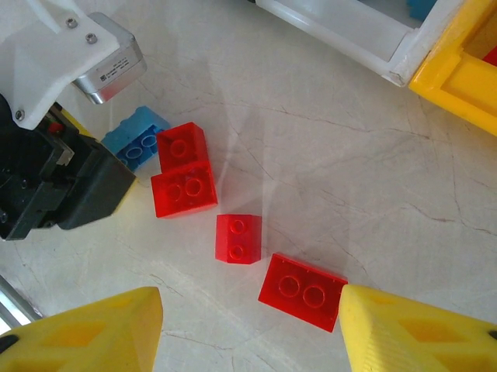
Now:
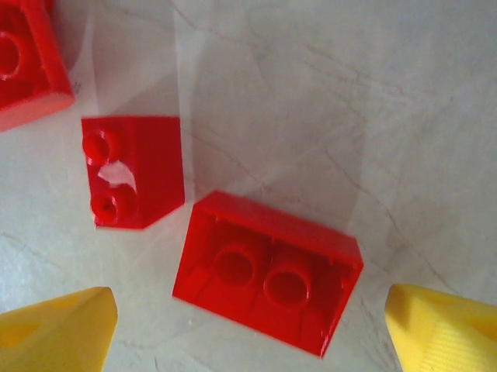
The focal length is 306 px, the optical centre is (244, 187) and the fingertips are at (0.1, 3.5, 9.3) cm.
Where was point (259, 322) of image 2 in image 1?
[301, 314]
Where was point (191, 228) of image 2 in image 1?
[271, 264]
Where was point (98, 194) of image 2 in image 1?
[234, 246]
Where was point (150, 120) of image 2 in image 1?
[254, 217]
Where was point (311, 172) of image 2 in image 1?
[324, 245]
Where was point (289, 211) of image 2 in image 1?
[314, 263]
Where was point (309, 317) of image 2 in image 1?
[324, 311]
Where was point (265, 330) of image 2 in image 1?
[303, 318]
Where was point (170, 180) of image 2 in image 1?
[257, 246]
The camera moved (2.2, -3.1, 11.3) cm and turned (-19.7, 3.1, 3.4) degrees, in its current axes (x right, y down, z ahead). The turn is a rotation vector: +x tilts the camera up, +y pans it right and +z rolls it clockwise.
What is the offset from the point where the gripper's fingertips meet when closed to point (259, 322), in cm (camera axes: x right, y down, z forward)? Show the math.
In image 1: (301, 314)
Lens distortion: small
Corrected for the turn = (301, 314) rotated by (19.7, -3.1, -3.4) degrees = (284, 199)
Parallax in y = 199 - 322 = -123 px
Pixels from centre = 199 - 187 = 12 px
Depth = (focal length × move down - pixels from centre × move ahead) / parallax = (306 × (-3.1) - 12 × 11.3) / (-123) = (-948.6 - 135.6) / (-123) = -1084.2 / (-123) = 8.8 cm
Right of the camera = (x - centre x) × depth / focal length = (259 - 244) × 8.8 / 306 = 0.4 cm
Down from the camera = (y - centre y) × depth / focal length = (322 - 187) × 8.8 / 306 = 3.9 cm
From the fingertips = (right, down, depth) - fingertips = (0.4, 3.9, 8.8) - (0.1, 3.5, 9.3) = (0.3, 0.4, -0.5) cm
If I closed now, would that point be between the fingertips? yes
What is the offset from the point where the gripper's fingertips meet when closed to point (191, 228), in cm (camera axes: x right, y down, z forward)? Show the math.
In image 1: (271, 264)
Lens distortion: small
Corrected for the turn = (271, 264) rotated by (19.7, -3.1, -3.4) degrees = (255, 156)
Parallax in y = 156 - 228 = -72 px
Pixels from centre = 156 - 187 = -31 px
Depth = (focal length × move down - pixels from centre × move ahead) / parallax = (306 × (-3.1) - (-31) × 11.3) / (-72) = (-948.6 - (-350.3)) / (-72) = -598.3 / (-72) = 8.3 cm
Right of the camera = (x - centre x) × depth / focal length = (191 - 244) × 8.3 / 306 = -1.4 cm
Down from the camera = (y - centre y) × depth / focal length = (228 - 187) × 8.3 / 306 = 1.1 cm
From the fingertips = (right, down, depth) - fingertips = (-1.4, 1.1, 8.3) - (0.1, 3.5, 9.3) = (-1.5, -2.4, -1.0) cm
If I closed now, would that point be between the fingertips? no
